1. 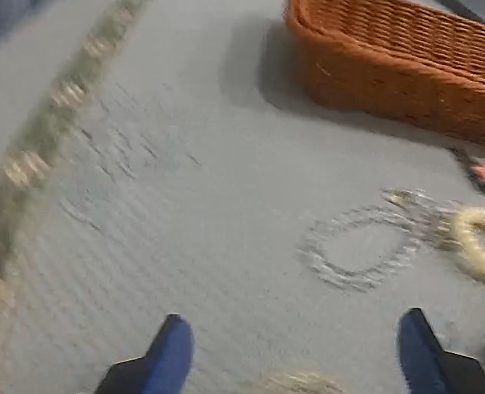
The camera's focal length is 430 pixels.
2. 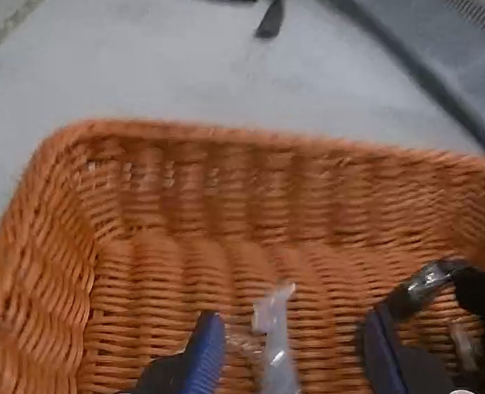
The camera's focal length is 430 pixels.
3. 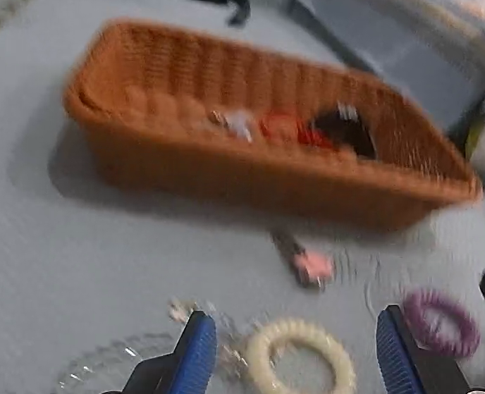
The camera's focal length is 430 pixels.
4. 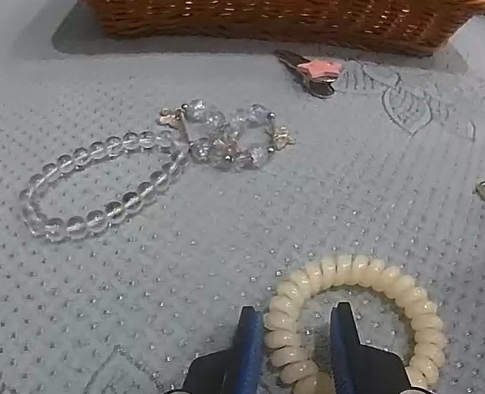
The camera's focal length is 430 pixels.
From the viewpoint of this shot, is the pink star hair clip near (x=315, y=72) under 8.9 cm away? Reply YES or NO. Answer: NO
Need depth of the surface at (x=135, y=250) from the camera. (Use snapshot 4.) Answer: approx. 14.6 cm
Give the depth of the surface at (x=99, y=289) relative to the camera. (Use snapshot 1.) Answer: approx. 17.9 cm
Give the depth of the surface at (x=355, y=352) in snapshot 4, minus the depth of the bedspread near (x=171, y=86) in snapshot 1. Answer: -22.4 cm
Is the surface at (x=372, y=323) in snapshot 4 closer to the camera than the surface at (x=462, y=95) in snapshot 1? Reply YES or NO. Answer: YES
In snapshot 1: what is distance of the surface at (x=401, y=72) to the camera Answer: approx. 26.3 cm
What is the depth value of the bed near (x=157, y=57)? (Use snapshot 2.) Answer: approx. 48.0 cm
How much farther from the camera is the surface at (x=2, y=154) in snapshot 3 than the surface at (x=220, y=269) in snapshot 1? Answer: 7.5 cm
